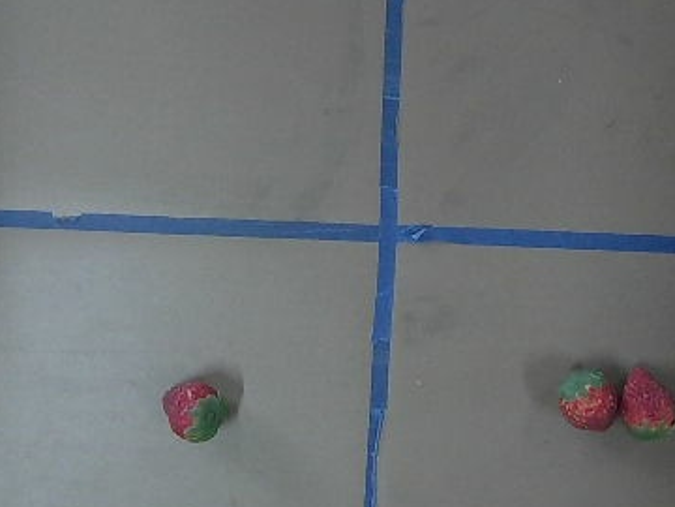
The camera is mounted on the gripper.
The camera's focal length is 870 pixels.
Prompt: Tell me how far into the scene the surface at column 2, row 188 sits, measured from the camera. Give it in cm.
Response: roughly 49.9 cm

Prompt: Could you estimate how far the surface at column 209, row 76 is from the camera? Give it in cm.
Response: roughly 48.8 cm

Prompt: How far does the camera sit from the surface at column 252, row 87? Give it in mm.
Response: roughly 487 mm

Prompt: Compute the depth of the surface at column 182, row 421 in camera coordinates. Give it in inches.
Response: roughly 18.9 in

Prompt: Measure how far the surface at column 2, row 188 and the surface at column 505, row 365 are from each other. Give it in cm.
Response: roughly 30.2 cm

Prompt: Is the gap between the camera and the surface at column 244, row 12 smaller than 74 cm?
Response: yes

